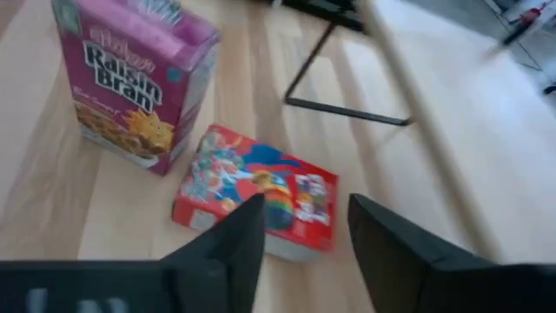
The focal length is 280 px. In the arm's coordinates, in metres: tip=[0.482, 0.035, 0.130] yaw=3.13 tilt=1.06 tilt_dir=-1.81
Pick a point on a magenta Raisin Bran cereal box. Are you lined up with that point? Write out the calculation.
Magenta Raisin Bran cereal box: pixel (140, 44)
Going straight down, the gripper lands at: (227, 287)
Error right in the image: about -0.082 m
Error up in the image: about 0.075 m
Image right, in the arm's axes = (cos(yaw), sin(yaw)) = (cos(3.13), sin(3.13)) = (-1.000, 0.012)
Image up, in the arm's axes = (-sin(yaw), cos(yaw)) = (-0.012, -1.000)
Move = error right * image right + error up * image up = -0.082 * (-1.000, 0.012) + 0.075 * (-0.012, -1.000) = (0.081, -0.076) m
Target = tip + move = (0.482, 0.035) + (0.081, -0.076) = (0.563, -0.041) m
Length of the move = sqrt(0.081^2 + (-0.076)^2) = 0.111 m
Lined up (within 0.02 m)? 0.111 >= 0.02, so no
